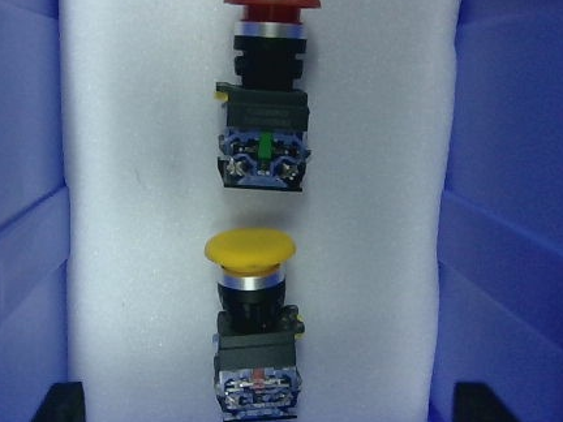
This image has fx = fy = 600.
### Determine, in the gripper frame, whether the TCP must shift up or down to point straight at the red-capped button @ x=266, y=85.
up

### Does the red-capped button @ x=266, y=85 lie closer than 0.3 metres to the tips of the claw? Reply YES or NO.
YES

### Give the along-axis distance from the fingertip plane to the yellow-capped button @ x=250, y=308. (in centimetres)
around 8.9 centimetres

